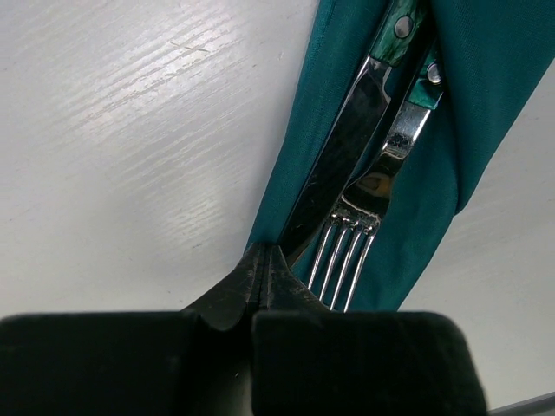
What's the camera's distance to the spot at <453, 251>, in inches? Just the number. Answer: 6.8
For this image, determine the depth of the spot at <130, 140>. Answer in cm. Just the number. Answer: 14.2
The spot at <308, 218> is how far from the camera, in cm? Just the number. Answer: 14.4
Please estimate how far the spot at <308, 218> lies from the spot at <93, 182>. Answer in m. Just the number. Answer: 0.097
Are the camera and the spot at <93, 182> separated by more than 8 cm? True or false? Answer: true
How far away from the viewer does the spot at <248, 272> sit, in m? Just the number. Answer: 0.105
